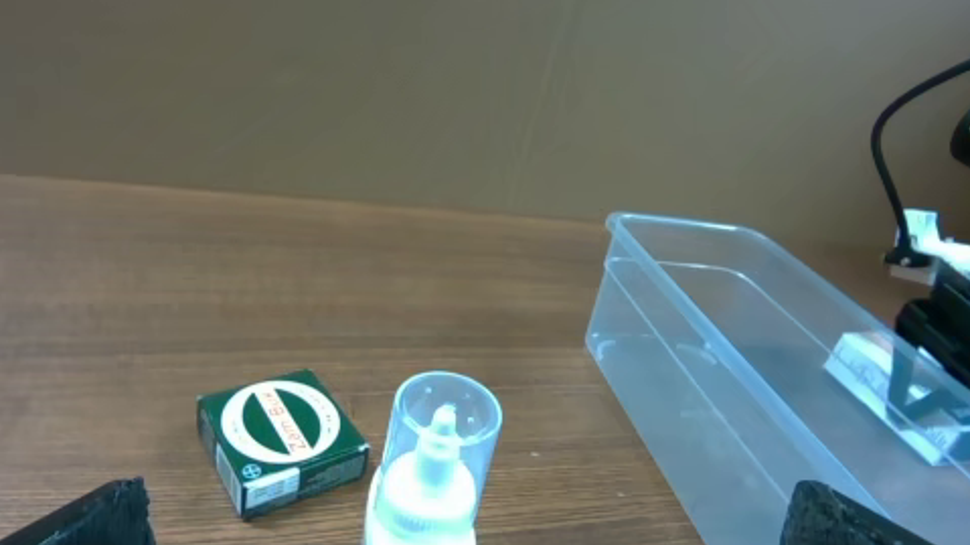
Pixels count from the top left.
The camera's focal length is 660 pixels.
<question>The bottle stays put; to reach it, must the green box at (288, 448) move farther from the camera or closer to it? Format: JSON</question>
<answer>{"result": "closer"}</answer>
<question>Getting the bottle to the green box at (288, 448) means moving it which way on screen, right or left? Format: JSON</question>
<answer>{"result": "left"}</answer>
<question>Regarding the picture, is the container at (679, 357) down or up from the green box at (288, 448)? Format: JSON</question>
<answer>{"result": "up"}</answer>
